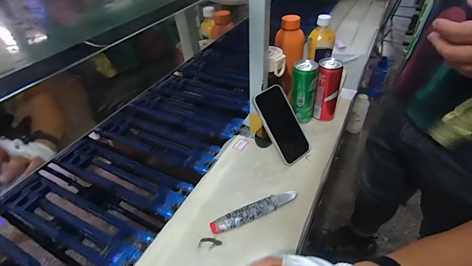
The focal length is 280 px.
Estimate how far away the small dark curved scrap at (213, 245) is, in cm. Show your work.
Opposite edges: (199, 241), (222, 244)
Physical size ≈ 3.9 cm
Apparent size = √((222 − 199)² + (244 − 241)²) = 23 px
Distance = focal length × physical size ÷ apparent size = 280 × 3.9 ÷ 23 = 47.5 cm
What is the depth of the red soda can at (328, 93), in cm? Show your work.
Opposite edges: (332, 57), (324, 121)
Physical size ≈ 15.2 cm
Apparent size = √((332 − 324)² + (121 − 57)²) = 64 px
Distance = focal length × physical size ÷ apparent size = 280 × 15.2 ÷ 64 = 66.5 cm
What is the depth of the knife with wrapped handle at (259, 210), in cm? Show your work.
Opposite edges: (210, 229), (297, 193)
Physical size ≈ 16.9 cm
Apparent size = √((297 − 210)² + (229 − 193)²) = 94 px
Distance = focal length × physical size ÷ apparent size = 280 × 16.9 ÷ 94 = 50.3 cm
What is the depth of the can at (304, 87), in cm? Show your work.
Opposite edges: (306, 59), (300, 123)
Physical size ≈ 15.2 cm
Apparent size = √((306 − 300)² + (123 − 59)²) = 64 px
Distance = focal length × physical size ÷ apparent size = 280 × 15.2 ÷ 64 = 66.5 cm
